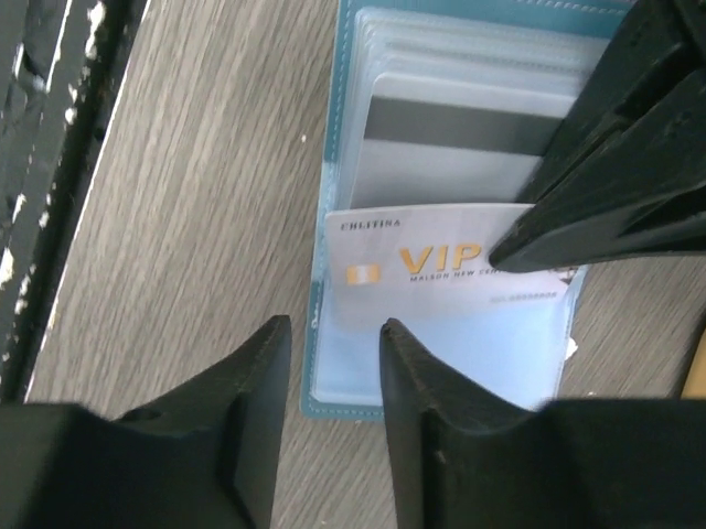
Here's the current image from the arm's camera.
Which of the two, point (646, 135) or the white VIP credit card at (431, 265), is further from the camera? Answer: The white VIP credit card at (431, 265) is the farther one.
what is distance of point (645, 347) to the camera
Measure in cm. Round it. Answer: Somewhere near 20 cm.
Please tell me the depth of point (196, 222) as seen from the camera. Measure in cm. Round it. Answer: 16 cm from the camera.
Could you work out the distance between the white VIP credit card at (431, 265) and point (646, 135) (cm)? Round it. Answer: Approximately 8 cm.
